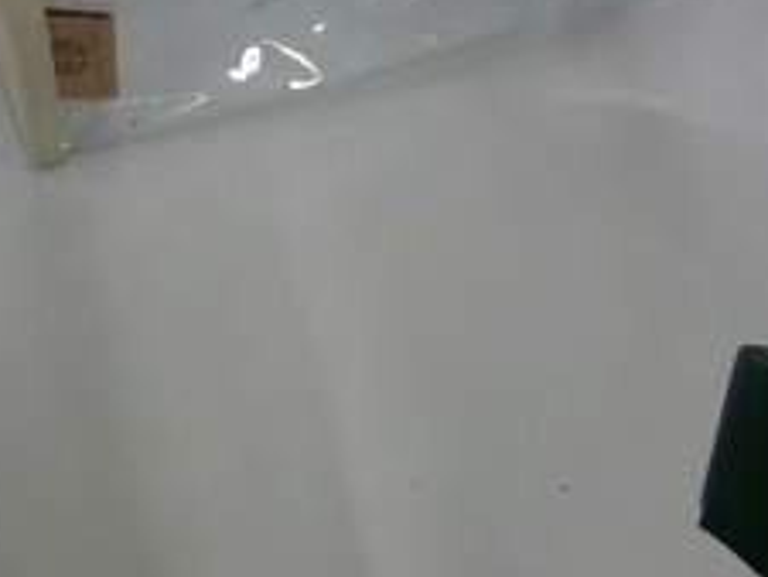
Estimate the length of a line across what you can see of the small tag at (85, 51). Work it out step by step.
Actual size ≈ 1.7 cm
Opposite edges: (51, 54), (113, 50)
Size in pixels = √((113 - 51)² + (54 - 50)²) = 62 px
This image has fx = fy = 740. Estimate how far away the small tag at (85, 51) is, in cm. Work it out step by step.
Depth = focal length × actual size / size in pixels = 740 × 1.7 / 62 = 20.3 cm
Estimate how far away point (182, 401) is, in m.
0.230
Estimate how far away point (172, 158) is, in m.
0.246
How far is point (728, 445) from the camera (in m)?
0.086
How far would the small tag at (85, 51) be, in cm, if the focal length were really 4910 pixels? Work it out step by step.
Depth = focal length × actual size / size in pixels = 4910 × 1.7 / 62 = 134.6 cm
